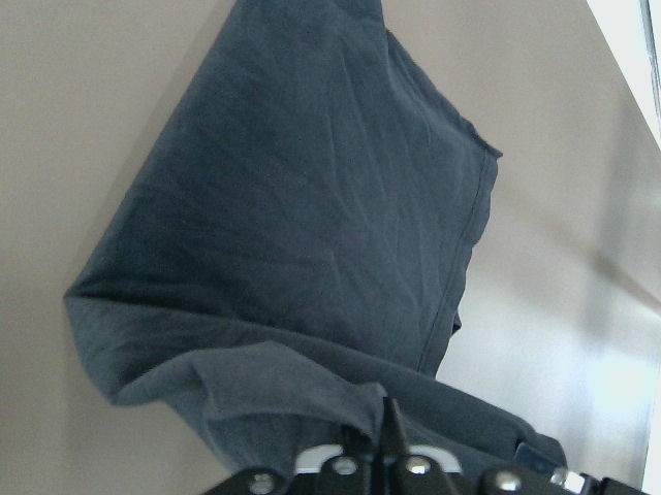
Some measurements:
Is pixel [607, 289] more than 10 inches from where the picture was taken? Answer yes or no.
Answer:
Yes
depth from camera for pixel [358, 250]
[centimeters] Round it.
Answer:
About 39 centimeters.
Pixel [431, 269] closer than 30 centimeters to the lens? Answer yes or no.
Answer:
No
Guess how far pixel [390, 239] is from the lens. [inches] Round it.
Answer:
I'd say 17 inches.
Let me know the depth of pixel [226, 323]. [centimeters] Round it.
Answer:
I'd estimate 29 centimeters.
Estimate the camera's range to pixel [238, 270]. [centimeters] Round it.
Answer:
It's about 31 centimeters away.
